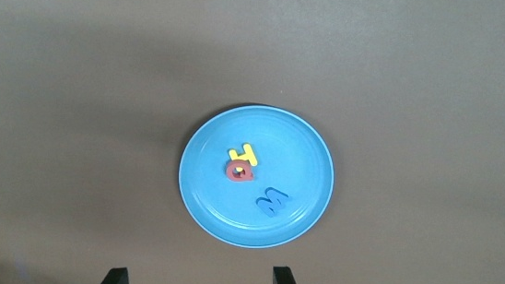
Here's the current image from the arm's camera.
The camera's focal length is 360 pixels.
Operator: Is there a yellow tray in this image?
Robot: no
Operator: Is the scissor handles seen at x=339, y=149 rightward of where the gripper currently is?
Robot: no scissor handles in view
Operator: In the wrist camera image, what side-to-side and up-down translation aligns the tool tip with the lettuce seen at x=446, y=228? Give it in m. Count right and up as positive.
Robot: no lettuce visible
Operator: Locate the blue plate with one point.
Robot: x=300, y=153
